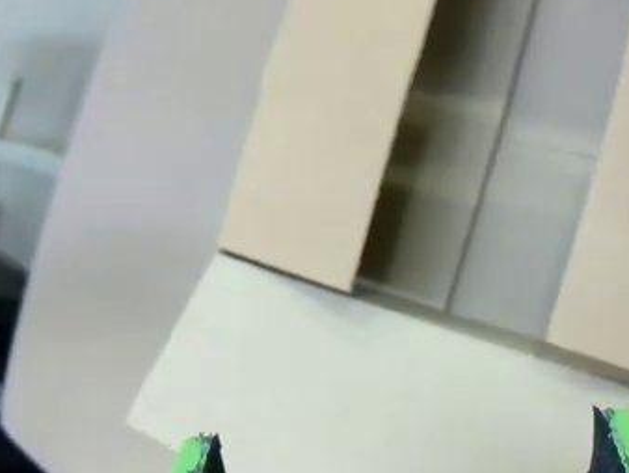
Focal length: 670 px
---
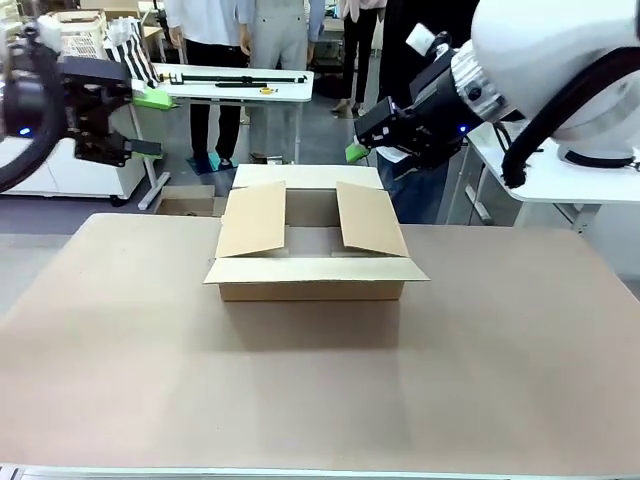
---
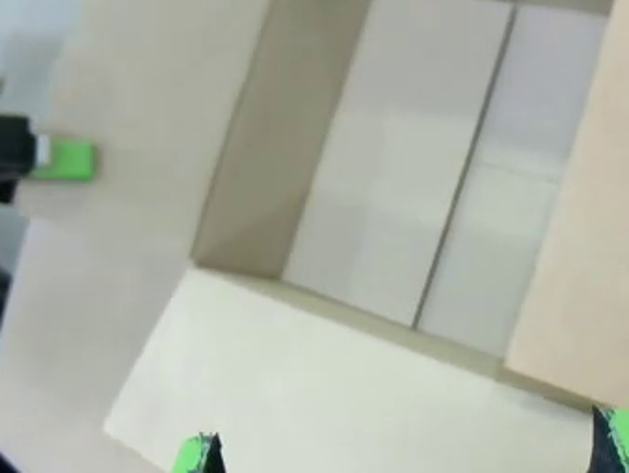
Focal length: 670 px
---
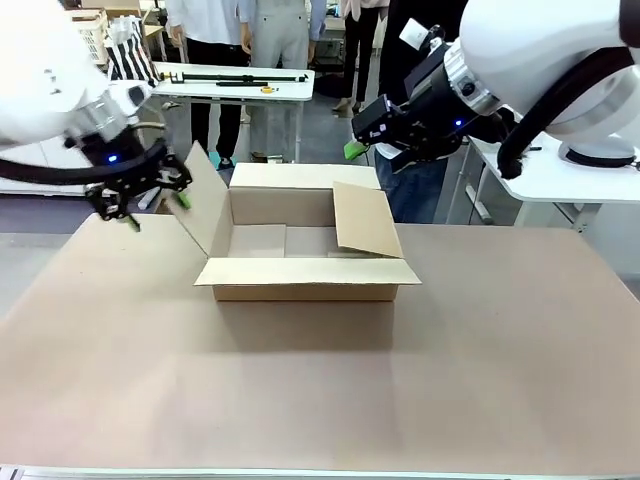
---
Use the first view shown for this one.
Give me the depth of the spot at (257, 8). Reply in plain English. The spot at (257, 8) is at a depth of 23.8 in.
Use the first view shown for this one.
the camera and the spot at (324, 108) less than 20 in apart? Yep
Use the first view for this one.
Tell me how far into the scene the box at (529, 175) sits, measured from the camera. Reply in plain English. The box at (529, 175) is at a depth of 16.8 in.
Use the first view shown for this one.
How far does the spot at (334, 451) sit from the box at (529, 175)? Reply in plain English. The box at (529, 175) and the spot at (334, 451) sit about 8.6 in from each other.
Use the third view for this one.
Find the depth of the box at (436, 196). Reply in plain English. The z-distance from the camera to the box at (436, 196) is 18.1 in.
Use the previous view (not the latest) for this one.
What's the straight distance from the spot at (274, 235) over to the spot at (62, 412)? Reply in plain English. Measured in 3D, the distance from the spot at (274, 235) to the spot at (62, 412) is 12.8 in.
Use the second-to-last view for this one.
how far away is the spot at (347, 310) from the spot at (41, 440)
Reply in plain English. Measured point to point, the spot at (41, 440) and the spot at (347, 310) are 16.1 in apart.
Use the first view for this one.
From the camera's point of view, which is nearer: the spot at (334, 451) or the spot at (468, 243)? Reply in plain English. For the spot at (334, 451) versus the spot at (468, 243), closer to the camera is the spot at (334, 451).
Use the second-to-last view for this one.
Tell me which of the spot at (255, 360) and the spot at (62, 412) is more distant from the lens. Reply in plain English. Between the spot at (255, 360) and the spot at (62, 412), the more distant from the lens is the spot at (62, 412).
